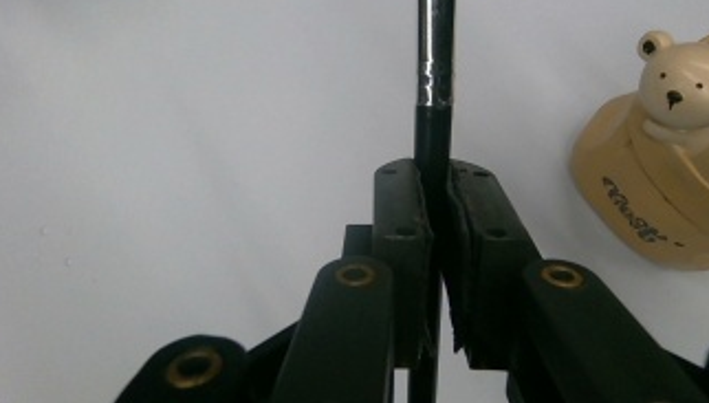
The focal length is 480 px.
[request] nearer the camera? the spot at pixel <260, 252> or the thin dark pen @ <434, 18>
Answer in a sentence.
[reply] Between the spot at pixel <260, 252> and the thin dark pen @ <434, 18>, the one that comes first in depth is the thin dark pen @ <434, 18>.
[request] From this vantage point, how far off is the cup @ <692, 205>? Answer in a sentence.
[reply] In this image, the depth of the cup @ <692, 205> is roughly 15.4 cm.
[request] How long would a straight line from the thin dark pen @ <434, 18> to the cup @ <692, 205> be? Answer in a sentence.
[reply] A straight line from the thin dark pen @ <434, 18> to the cup @ <692, 205> would be 12.7 cm long.
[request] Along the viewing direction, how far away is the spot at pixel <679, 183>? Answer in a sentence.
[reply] Looking through the camera, the spot at pixel <679, 183> is about 15.3 cm away.
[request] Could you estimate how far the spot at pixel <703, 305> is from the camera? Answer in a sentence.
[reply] Looking through the camera, the spot at pixel <703, 305> is about 20.7 cm away.
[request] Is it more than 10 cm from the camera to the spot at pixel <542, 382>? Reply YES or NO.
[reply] NO
